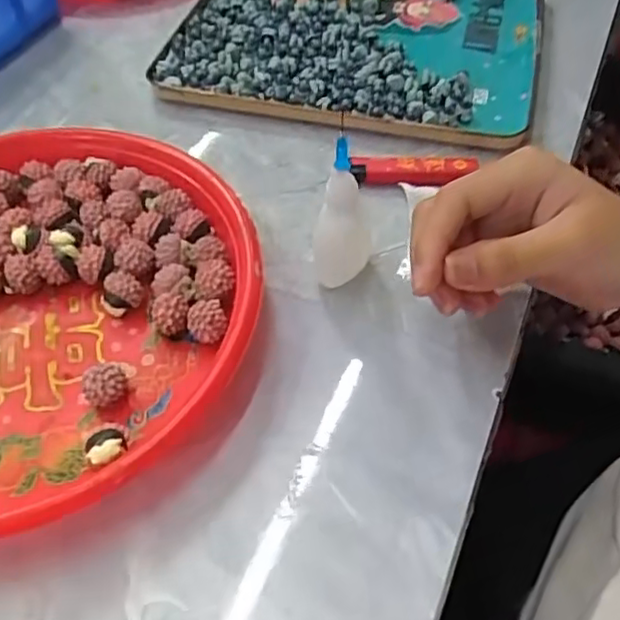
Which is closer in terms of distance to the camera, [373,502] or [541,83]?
[373,502]

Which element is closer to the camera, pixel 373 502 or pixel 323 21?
pixel 373 502

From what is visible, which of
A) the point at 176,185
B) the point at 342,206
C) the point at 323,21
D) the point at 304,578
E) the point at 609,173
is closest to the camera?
the point at 304,578

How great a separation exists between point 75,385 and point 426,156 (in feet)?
0.78

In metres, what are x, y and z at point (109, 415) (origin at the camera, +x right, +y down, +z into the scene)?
(-0.091, 0.048, 0.306)

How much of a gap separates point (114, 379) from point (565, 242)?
0.20m

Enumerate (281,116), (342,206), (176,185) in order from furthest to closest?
1. (281,116)
2. (176,185)
3. (342,206)

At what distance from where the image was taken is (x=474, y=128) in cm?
42.7

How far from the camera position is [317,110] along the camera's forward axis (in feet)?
1.39

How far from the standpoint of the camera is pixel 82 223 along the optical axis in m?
0.36

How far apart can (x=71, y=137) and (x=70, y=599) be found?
9.90 inches

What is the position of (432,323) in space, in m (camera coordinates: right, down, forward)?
(0.062, 0.007, 0.334)

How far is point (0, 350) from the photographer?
32.7 cm

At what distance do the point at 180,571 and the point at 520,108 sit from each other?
35.5 cm

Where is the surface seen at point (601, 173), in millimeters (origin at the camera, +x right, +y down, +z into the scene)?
(318, -149, 711)

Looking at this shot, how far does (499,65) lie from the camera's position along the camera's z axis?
1.567ft

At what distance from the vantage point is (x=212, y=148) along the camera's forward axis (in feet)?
1.36

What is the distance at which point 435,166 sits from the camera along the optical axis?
0.40m

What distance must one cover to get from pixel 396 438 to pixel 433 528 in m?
0.04

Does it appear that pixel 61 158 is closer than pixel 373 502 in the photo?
No

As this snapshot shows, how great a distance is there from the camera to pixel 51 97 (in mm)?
457

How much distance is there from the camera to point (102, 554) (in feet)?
0.88

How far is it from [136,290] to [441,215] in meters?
0.16
